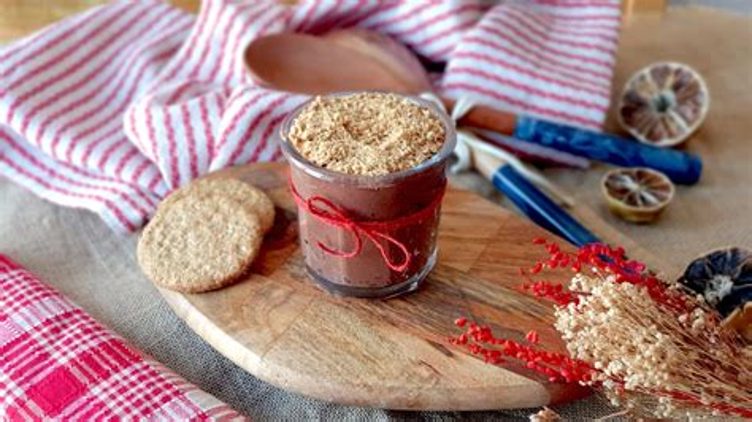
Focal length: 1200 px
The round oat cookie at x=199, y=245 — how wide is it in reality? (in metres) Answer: Best guess: 0.059 metres.
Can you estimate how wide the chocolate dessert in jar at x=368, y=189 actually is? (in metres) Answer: Roughly 0.067 metres.
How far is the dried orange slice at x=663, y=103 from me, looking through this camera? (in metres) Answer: About 0.692 metres from the camera.
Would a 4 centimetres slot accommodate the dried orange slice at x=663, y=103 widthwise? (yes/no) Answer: No
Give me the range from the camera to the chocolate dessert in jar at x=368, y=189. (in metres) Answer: Approximately 0.505 metres.
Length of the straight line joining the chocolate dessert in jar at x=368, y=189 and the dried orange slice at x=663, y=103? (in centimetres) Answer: Best guess: 25.7 centimetres.
